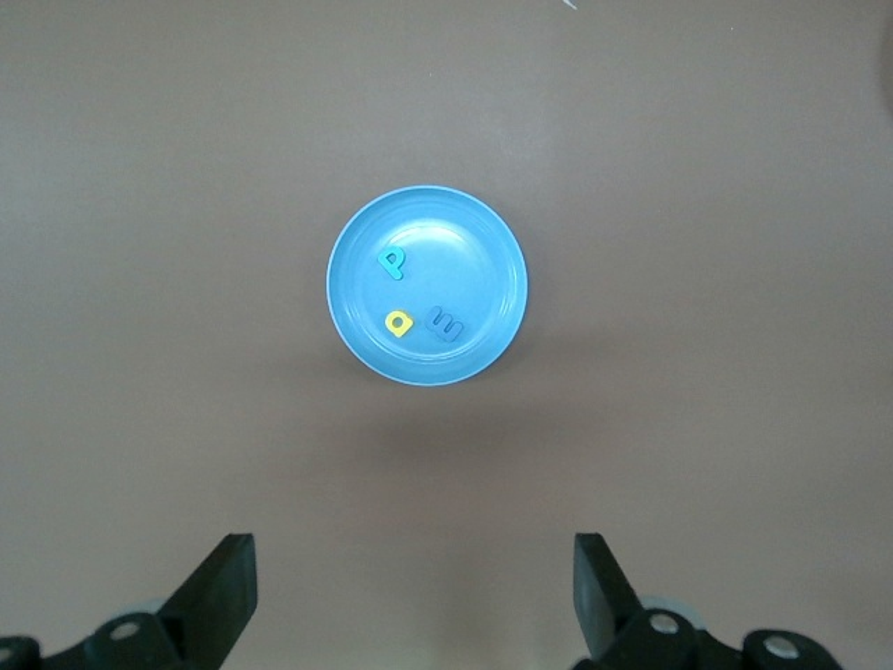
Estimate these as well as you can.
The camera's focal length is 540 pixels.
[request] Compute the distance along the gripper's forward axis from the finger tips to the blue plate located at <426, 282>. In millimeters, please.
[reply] Roughly 394 mm
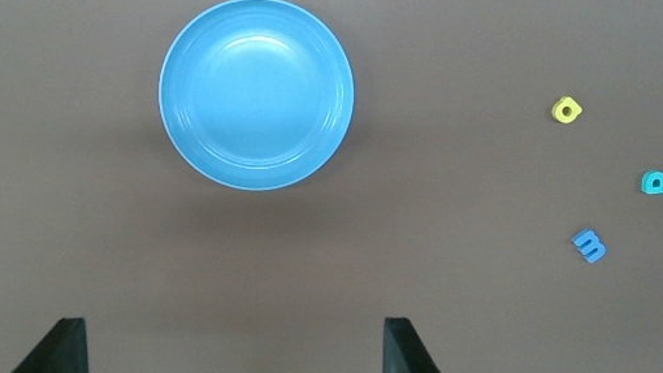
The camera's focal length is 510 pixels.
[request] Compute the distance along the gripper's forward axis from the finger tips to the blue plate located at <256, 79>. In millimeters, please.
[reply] Roughly 371 mm
